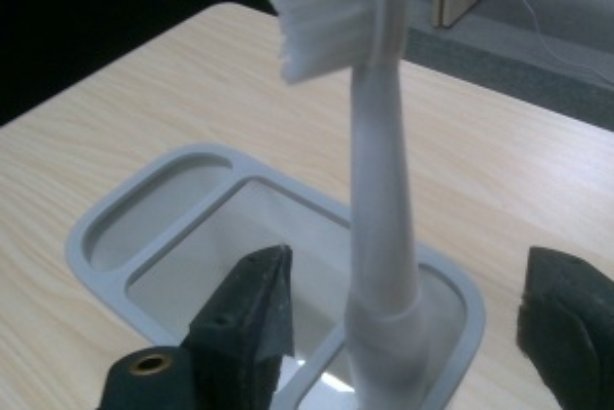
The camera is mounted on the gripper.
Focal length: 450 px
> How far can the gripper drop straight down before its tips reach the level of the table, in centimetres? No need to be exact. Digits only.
15
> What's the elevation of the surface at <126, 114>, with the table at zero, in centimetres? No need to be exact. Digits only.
0
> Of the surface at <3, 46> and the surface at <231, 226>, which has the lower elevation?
surface at <3, 46>
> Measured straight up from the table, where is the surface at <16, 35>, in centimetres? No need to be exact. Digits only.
3
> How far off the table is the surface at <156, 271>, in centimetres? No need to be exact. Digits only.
11
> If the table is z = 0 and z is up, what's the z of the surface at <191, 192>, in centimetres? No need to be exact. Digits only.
10
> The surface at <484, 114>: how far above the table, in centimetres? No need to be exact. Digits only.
0
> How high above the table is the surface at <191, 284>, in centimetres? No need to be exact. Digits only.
9
